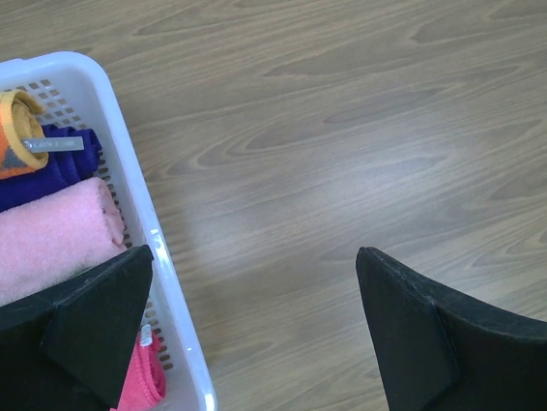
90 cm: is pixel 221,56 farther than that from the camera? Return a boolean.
false
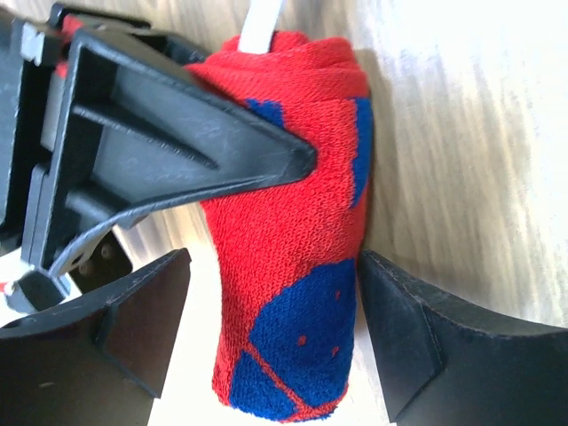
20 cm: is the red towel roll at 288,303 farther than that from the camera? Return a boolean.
false
